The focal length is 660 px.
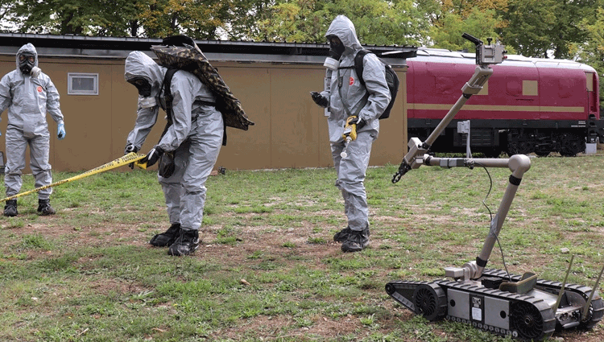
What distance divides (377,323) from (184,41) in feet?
11.0

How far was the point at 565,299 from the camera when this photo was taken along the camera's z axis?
364 centimetres

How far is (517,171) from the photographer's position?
3338 mm

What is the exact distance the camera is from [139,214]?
8359 mm

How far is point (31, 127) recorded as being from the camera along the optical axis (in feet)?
26.9

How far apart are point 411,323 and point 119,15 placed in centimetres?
2414

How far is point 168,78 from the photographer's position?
227 inches

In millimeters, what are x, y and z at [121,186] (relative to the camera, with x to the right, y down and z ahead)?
(-3154, 267, 11531)

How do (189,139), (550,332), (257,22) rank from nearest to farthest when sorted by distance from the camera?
(550,332), (189,139), (257,22)

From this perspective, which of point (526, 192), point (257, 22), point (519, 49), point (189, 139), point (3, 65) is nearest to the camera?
point (189, 139)

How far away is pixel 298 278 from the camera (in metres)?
4.83

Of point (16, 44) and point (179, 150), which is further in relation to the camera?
point (16, 44)

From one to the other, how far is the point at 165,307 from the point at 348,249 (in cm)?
212

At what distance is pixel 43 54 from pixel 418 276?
38.1 feet

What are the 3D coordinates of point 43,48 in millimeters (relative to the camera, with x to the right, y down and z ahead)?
(-5492, -2597, 14023)

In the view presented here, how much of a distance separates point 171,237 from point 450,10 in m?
28.6

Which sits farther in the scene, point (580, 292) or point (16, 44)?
point (16, 44)

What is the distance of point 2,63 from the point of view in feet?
45.1

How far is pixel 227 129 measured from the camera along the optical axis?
1487cm

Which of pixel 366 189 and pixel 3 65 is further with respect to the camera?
pixel 3 65

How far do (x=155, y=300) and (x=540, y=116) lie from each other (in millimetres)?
19360

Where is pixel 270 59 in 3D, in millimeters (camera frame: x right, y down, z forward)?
(-713, -2556, 15203)

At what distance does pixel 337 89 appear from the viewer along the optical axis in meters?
6.33
